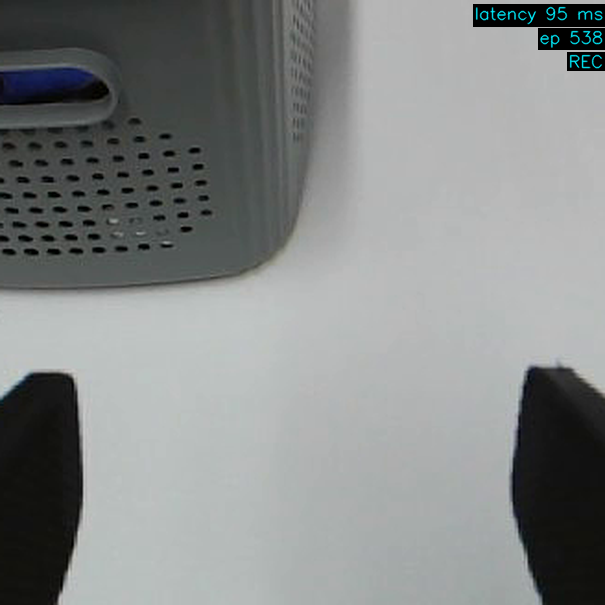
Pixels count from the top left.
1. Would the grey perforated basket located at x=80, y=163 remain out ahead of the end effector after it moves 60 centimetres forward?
No
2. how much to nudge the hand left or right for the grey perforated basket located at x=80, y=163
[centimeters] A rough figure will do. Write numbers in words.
Left eight centimetres
